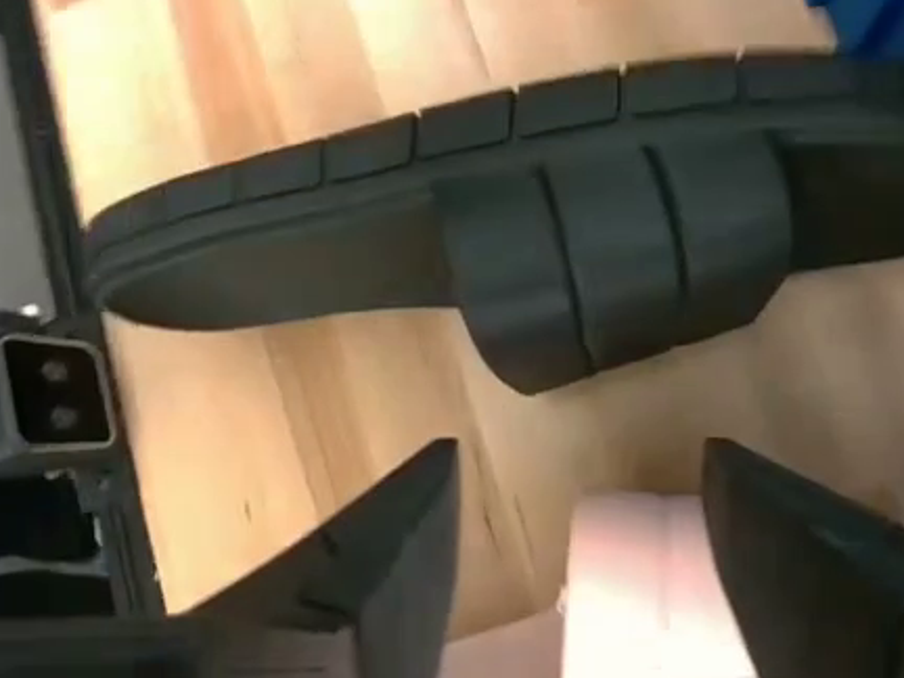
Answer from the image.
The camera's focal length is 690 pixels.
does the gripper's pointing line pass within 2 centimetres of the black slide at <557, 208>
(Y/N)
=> N
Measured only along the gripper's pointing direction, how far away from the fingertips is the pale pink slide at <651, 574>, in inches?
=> 1.3 inches
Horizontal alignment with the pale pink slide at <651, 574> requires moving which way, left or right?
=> right
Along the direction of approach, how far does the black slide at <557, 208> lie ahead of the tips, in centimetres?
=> 6.3 centimetres
